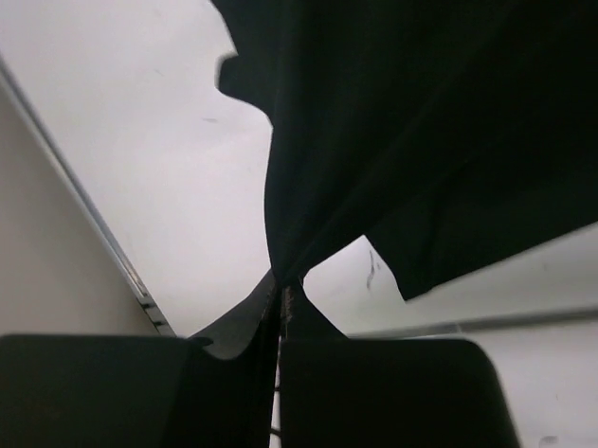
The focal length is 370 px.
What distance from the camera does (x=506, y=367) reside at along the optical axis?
13.58 inches

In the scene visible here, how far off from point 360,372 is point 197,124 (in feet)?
1.050

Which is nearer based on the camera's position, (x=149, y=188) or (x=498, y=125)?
(x=498, y=125)

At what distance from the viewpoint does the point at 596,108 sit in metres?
0.231

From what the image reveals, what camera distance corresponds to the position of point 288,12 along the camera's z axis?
250 millimetres

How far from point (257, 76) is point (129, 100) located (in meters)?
0.127

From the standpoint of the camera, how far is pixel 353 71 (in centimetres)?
25.0

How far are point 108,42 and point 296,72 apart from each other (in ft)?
0.562

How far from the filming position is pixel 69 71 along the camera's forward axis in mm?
332

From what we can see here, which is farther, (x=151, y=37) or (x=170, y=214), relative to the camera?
(x=170, y=214)

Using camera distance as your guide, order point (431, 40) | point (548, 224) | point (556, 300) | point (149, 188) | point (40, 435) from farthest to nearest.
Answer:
point (149, 188)
point (556, 300)
point (548, 224)
point (431, 40)
point (40, 435)

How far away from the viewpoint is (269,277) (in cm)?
12.7

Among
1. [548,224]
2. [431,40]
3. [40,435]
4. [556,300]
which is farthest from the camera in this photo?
[556,300]

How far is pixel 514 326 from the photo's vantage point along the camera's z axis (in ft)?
1.065

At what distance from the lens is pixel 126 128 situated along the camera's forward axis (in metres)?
0.343

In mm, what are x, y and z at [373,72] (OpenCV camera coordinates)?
(50, -101, 248)

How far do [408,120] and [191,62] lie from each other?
17.7 cm

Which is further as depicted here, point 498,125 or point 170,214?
point 170,214

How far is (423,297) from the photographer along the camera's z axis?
33.9 centimetres

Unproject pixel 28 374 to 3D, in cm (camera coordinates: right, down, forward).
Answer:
(-2.3, 1.3, 3.2)

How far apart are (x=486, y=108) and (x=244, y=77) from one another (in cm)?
17.7

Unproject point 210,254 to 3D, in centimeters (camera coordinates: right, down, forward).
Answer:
(-9.1, 3.1, 38.6)

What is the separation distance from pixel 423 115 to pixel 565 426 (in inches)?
13.31
